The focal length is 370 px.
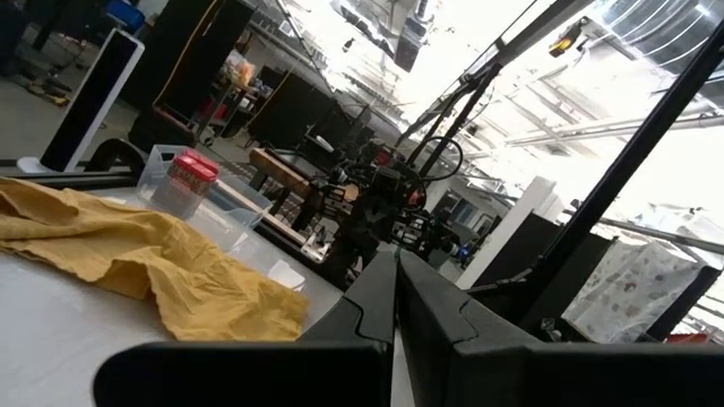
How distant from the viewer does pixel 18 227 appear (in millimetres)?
337

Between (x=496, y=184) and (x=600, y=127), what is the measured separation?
1.284 metres

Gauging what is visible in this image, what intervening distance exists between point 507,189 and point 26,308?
4846 millimetres

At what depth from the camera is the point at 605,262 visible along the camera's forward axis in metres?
3.024

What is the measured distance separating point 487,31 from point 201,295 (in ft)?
12.704

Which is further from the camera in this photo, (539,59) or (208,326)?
(539,59)

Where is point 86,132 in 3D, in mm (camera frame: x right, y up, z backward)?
(-1573, 419, -2054)

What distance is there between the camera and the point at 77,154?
2.088m

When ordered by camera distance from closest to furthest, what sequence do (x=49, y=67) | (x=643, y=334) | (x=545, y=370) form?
(x=545, y=370) → (x=643, y=334) → (x=49, y=67)

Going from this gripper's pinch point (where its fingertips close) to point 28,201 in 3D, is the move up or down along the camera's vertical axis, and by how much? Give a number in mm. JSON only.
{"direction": "up", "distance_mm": 24}

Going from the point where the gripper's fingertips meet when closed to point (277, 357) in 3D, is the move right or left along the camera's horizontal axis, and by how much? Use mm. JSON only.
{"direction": "left", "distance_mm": 18}

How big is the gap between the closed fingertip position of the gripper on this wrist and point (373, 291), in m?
0.034

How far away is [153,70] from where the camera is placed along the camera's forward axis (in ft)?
11.479

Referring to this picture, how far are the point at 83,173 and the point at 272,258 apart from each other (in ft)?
1.050

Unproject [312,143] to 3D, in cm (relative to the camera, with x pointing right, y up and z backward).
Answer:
(-44.1, 54.5, -313.8)

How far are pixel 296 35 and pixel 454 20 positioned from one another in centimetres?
206.8

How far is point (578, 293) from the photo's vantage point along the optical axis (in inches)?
122.49

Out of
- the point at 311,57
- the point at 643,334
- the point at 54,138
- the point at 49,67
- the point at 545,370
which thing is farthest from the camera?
the point at 311,57

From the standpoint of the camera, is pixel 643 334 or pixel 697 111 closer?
pixel 643 334

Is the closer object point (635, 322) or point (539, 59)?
point (635, 322)

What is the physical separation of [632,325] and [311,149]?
104.69 inches

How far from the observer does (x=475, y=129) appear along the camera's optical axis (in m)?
4.618

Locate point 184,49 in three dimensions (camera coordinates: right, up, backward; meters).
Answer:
(-1.702, 1.496, -3.450)

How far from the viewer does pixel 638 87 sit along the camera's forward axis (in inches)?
120.09

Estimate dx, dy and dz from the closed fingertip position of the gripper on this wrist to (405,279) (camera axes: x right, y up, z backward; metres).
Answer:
(0.000, 0.002, 0.023)

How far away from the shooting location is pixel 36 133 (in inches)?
95.13

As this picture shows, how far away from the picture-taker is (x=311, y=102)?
3.859m
